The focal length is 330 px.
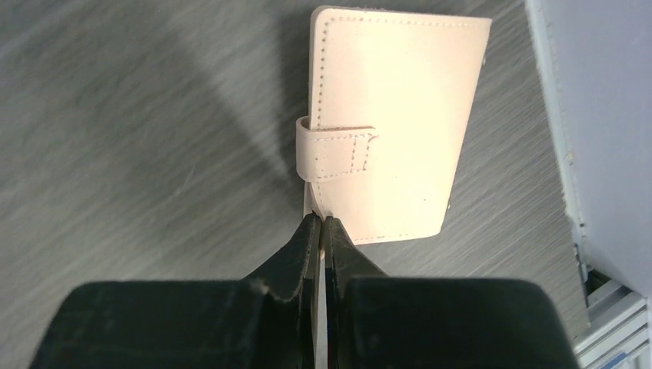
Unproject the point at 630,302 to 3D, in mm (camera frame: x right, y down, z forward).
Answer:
(279, 108, 305)

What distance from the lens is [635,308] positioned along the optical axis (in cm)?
30.4

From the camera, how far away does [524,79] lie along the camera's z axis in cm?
17.8

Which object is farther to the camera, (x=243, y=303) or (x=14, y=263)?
(x=14, y=263)

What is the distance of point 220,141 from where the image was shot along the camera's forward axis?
0.14 m

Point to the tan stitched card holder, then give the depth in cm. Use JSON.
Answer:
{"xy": [400, 93], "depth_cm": 13.4}

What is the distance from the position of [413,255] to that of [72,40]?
7.42 inches

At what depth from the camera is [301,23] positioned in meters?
0.14

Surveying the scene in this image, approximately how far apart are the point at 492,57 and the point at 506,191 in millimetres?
82

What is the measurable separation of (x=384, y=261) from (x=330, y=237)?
9.1cm

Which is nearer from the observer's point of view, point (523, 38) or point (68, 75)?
point (68, 75)

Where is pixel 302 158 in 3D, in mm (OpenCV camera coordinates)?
(-10, -11, 137)

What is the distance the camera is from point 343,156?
13.8 centimetres

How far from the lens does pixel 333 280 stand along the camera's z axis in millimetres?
79

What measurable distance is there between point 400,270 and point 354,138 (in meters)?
0.10

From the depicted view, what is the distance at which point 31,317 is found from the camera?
0.477ft

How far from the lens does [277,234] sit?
0.548 ft

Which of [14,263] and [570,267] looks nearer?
[14,263]
